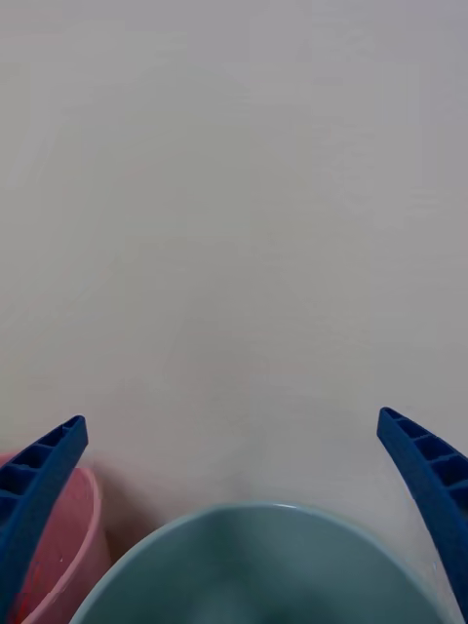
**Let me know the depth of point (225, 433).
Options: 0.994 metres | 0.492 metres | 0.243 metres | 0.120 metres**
0.243 metres

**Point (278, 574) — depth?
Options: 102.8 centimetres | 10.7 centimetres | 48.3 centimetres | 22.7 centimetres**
22.7 centimetres

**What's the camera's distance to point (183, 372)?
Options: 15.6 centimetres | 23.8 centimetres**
23.8 centimetres

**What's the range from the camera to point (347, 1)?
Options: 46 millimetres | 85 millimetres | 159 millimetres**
159 millimetres

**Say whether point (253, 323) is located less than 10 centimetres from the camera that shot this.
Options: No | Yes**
No

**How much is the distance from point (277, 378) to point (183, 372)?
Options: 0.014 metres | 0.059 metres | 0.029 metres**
0.059 metres

